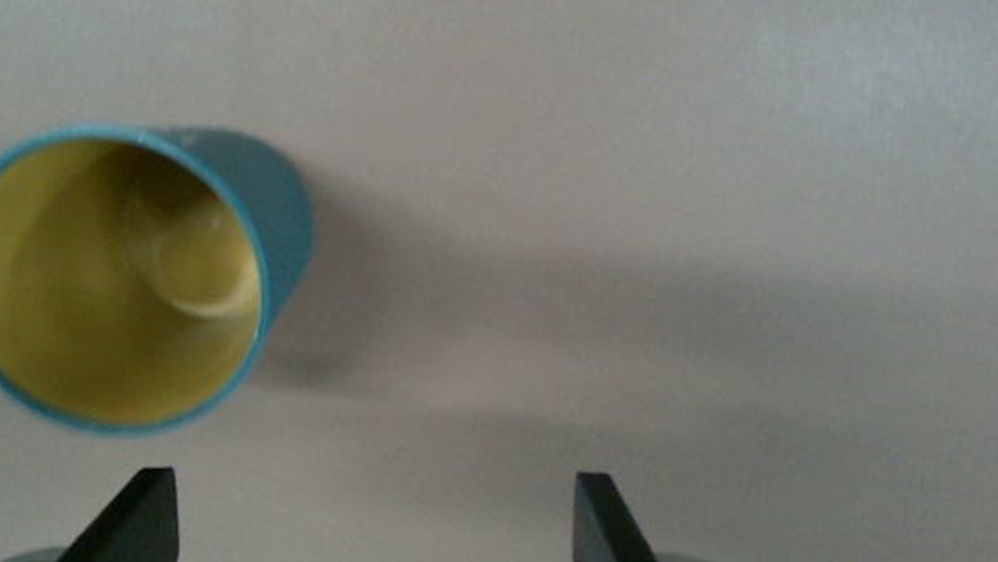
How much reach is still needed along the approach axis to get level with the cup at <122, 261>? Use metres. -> ~0.11 m
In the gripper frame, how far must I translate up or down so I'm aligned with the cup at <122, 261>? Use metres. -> up: 0.04 m
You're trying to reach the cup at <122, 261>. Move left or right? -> left
